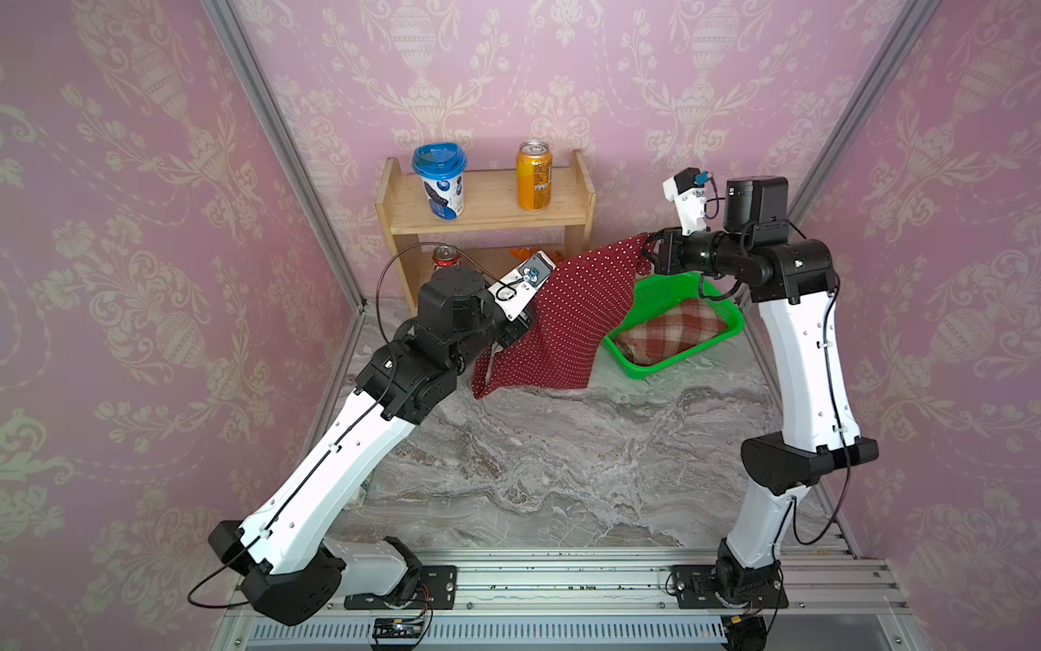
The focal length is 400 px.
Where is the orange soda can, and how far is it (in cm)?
(535, 159), 70.2 cm
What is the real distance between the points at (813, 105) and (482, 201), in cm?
70.8
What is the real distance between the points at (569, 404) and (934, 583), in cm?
72.0
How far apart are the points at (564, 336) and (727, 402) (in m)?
0.527
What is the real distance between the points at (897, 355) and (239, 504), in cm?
128.7
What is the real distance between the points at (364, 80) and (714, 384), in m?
1.053
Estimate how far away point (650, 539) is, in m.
0.812
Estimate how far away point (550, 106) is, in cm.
83.8
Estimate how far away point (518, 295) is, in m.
0.495
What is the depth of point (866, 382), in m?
0.826
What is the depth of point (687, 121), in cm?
85.9
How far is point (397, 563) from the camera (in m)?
0.625
